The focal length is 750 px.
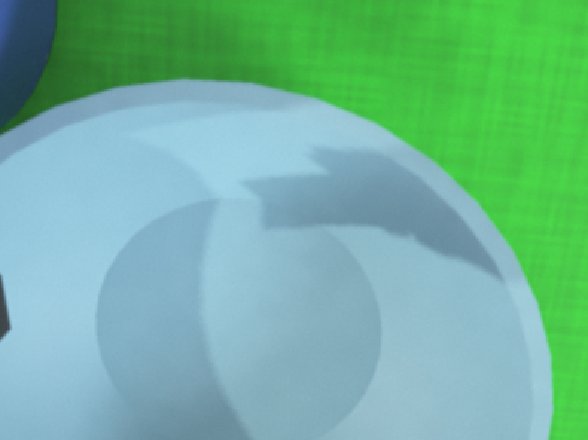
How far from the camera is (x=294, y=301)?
14.5 cm

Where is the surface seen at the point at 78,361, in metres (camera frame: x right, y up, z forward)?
(-0.042, -0.028, 0.149)

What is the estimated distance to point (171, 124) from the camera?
117mm

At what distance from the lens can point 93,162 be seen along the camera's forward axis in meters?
0.124

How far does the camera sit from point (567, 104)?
0.133m

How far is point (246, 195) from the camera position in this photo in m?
0.138

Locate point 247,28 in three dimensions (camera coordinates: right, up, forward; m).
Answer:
(-0.008, 0.034, 0.133)

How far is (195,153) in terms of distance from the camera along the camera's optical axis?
0.128 m

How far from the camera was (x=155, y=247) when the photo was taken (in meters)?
0.143

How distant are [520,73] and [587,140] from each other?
18mm

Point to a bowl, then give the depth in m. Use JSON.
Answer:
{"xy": [227, 342], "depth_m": 0.148}

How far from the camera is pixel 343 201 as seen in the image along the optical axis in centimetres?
13.2
